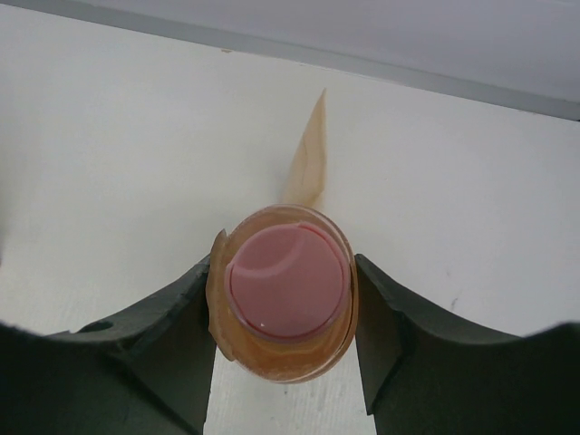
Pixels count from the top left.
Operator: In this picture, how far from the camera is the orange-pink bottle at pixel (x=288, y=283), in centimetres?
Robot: 9.5cm
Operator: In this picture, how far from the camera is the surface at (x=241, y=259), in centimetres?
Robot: 9.8cm
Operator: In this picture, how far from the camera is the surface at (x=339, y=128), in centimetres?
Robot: 32.2cm
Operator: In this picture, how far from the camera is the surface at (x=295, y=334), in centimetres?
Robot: 9.2cm
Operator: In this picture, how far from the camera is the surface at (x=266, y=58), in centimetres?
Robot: 33.8cm
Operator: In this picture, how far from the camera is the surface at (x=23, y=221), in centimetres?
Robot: 27.9cm
